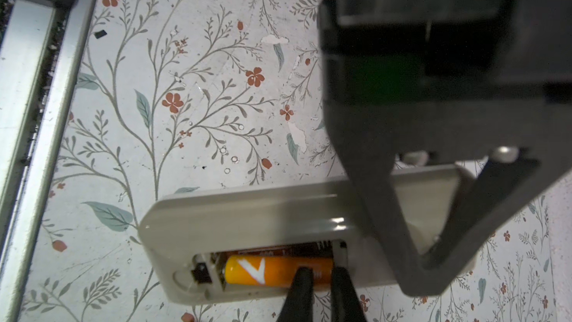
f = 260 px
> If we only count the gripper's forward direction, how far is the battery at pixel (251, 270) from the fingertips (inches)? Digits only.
0.2
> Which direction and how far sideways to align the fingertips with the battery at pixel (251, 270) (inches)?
left: 1.0
